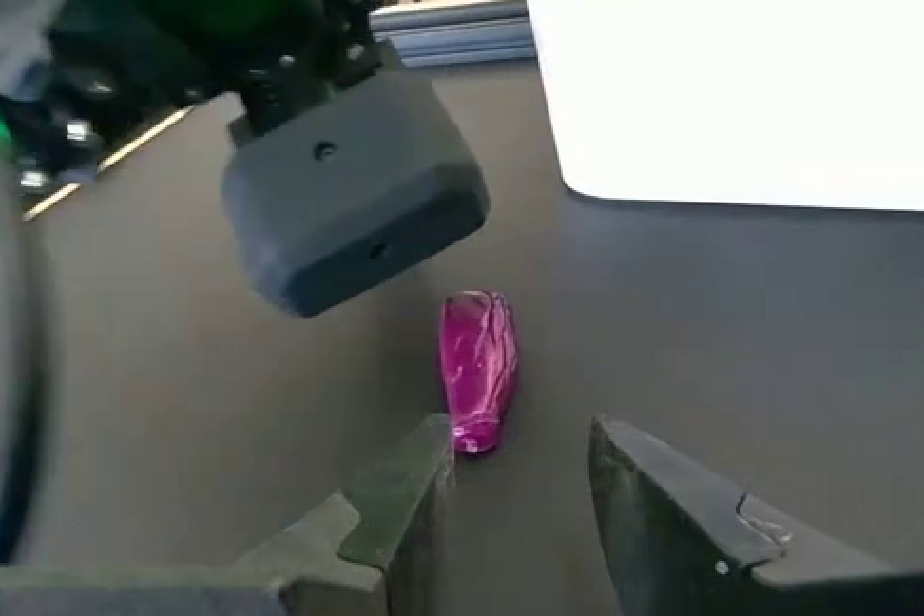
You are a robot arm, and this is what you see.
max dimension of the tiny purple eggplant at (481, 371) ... 0.046 m
